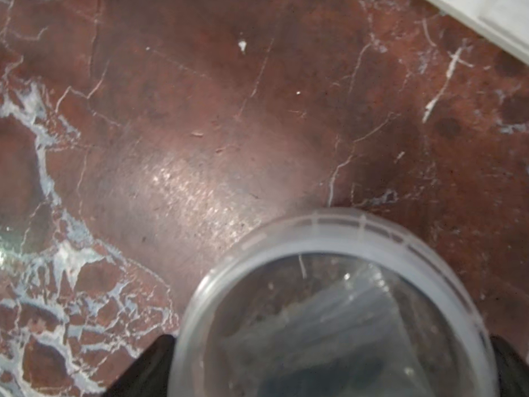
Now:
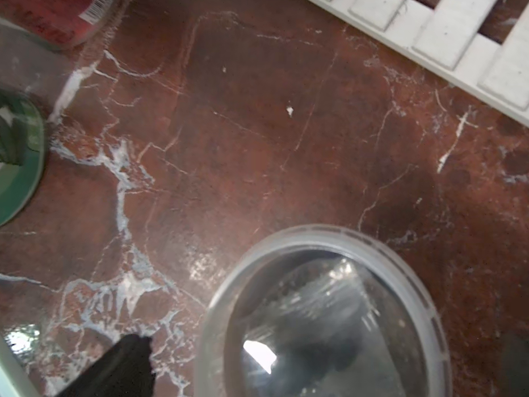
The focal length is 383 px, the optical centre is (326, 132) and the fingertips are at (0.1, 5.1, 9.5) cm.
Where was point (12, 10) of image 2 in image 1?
out of view
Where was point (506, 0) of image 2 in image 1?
out of view
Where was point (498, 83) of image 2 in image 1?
[505, 16]
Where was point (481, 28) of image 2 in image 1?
out of view
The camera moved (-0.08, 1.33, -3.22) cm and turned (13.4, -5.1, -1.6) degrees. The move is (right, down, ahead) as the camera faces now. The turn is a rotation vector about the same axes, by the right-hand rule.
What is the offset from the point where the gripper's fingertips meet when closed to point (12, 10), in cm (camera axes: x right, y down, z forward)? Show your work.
In image 1: out of view, so can't triangulate
Depth: about 19.9 cm
Right of the camera: about -16.4 cm
Down from the camera: about -5.9 cm
From the fingertips = (right, down, depth) - fingertips = (-16.4, -5.9, 19.9) - (0.1, 5.1, 9.5) = (-16.5, -11.0, 10.4) cm
Would the fingertips close on that exact spot? no
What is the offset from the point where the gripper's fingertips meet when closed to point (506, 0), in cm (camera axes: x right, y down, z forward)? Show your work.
In image 1: out of view, so can't triangulate
Depth: about 16.4 cm
Right of the camera: about 7.7 cm
Down from the camera: about -5.3 cm
From the fingertips = (right, down, depth) - fingertips = (7.7, -5.3, 16.4) - (0.1, 5.1, 9.5) = (7.6, -10.4, 6.9) cm
Would the fingertips close on that exact spot? no
